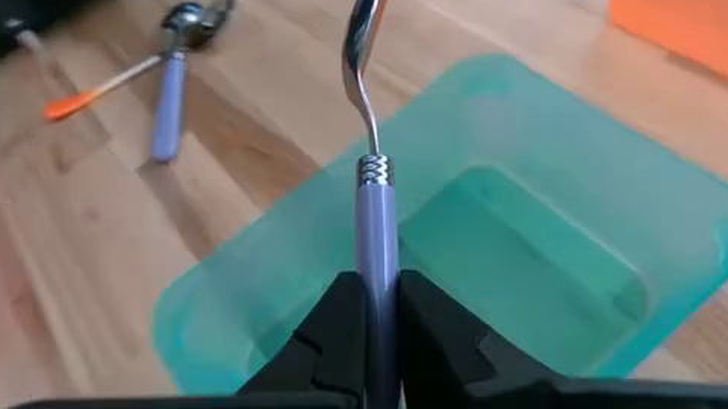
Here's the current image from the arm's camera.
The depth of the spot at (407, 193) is 25.8 cm.
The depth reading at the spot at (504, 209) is 25.3 cm.
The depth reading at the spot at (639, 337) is 21.2 cm.
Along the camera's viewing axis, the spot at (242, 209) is 28.3 cm out.
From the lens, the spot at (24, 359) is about 25.6 cm away.
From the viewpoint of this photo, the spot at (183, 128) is 32.7 cm away.
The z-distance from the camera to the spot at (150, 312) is 25.9 cm.
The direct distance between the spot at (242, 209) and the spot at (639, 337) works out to 20.6 cm.
